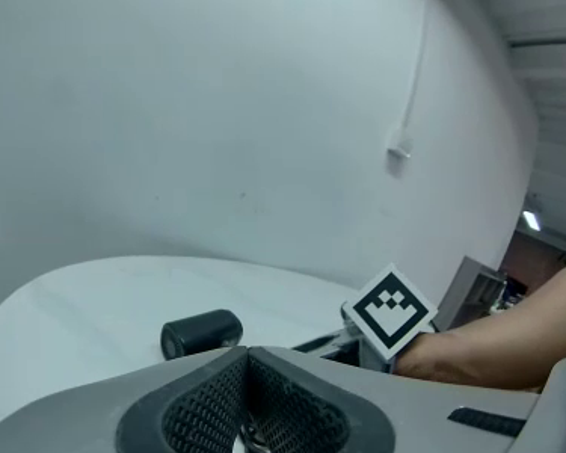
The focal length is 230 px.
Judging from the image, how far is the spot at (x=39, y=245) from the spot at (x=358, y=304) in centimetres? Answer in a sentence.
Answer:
I get 84.4 centimetres.
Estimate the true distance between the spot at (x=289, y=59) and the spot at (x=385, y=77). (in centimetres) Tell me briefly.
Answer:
Around 39.4 centimetres.
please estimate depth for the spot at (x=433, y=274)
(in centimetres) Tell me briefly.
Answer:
125.7 centimetres from the camera.
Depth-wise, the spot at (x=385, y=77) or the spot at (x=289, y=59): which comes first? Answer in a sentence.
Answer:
The spot at (x=289, y=59) is nearer.
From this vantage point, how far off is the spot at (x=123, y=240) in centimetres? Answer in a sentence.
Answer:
It's roughly 56.8 centimetres from the lens.
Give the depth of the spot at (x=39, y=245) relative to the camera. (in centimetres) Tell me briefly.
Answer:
About 45.6 centimetres.
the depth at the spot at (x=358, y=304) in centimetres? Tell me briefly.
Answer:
About 21.7 centimetres from the camera.
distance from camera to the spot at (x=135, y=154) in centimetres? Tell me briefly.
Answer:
Close to 52.2 centimetres.
